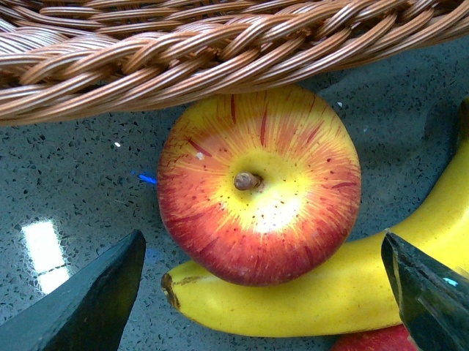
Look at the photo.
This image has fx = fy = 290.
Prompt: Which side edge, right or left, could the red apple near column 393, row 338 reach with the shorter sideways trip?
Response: right

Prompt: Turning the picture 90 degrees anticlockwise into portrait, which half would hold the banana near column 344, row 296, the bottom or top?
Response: top

